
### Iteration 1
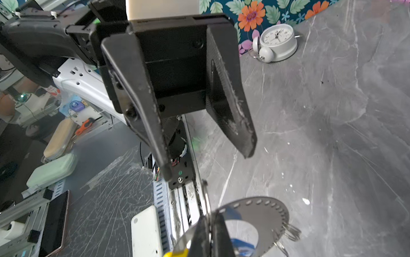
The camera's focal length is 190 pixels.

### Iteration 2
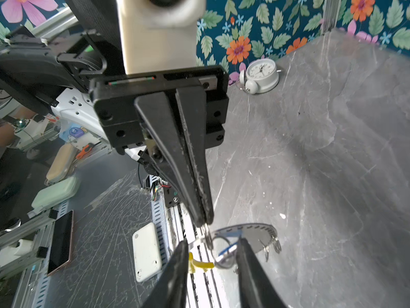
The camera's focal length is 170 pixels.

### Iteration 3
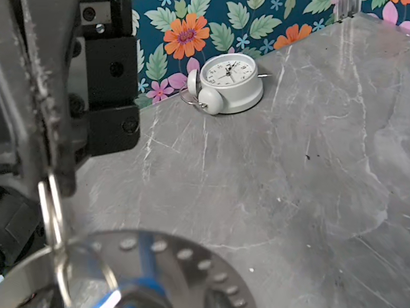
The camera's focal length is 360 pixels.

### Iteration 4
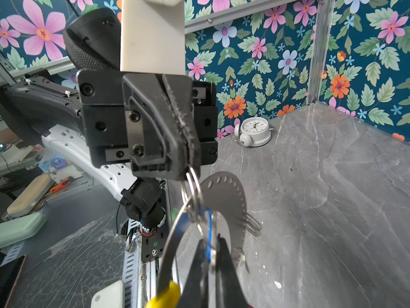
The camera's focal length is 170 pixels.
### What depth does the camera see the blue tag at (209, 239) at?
Approx. 82mm.

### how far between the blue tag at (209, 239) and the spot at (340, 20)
Approx. 834mm.

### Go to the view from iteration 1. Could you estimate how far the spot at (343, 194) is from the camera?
Approx. 347mm.

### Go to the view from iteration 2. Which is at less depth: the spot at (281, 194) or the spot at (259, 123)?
The spot at (281, 194).

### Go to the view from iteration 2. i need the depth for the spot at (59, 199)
Approx. 658mm.

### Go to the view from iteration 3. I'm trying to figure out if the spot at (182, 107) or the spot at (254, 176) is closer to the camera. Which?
The spot at (254, 176).

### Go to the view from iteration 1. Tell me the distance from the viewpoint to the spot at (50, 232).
Approx. 567mm.

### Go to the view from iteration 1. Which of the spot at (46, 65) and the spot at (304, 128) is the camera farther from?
The spot at (304, 128).

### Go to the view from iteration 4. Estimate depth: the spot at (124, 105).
Approx. 111mm.

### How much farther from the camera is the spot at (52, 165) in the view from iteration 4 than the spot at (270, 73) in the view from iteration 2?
135mm.

